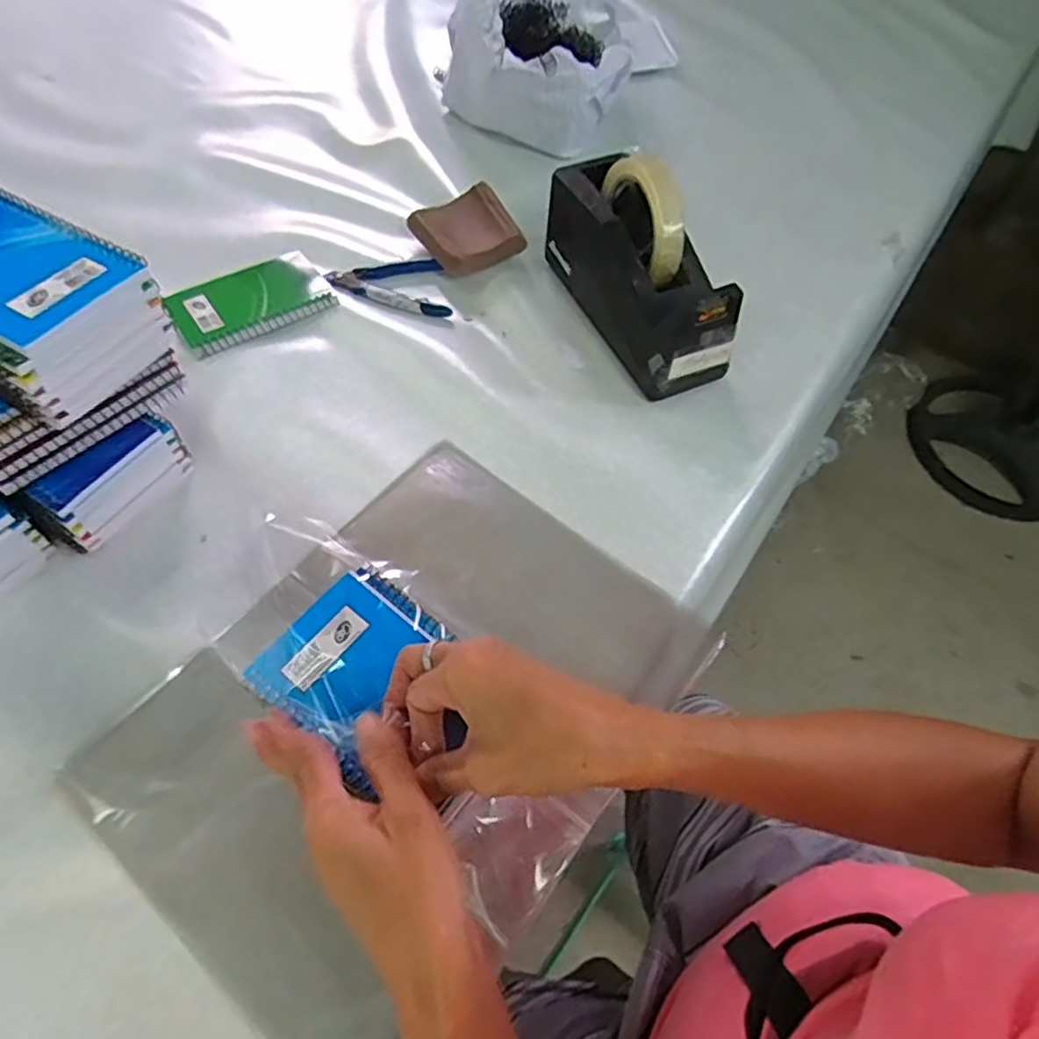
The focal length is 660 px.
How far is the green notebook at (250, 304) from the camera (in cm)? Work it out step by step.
Edges: (175, 331), (322, 275)
Physical span ≈ 13.7 cm
Span in the image = sqrt((322 - 175)^2 + (331 - 275)^2) = 157 px
Distance = focal length * physical span / span in the image = 660 * 13.7 / 157 = 57.6 cm
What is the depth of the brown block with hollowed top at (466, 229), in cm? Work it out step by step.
Edges: (426, 250), (509, 213)
Physical span ≈ 8.5 cm
Span in the image = sqrt((509 - 426)^2 + (250 - 213)^2) = 91 px
Distance = focal length * physical span / span in the image = 660 * 8.5 / 91 = 61.6 cm
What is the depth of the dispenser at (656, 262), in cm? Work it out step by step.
Edges: (577, 163), (711, 381)
Physical span ≈ 20.8 cm
Span in the image = sqrt((711 - 577)^2 + (381 - 163)^2) = 256 px
Distance = focal length * physical span / span in the image = 660 * 20.8 / 256 = 53.6 cm
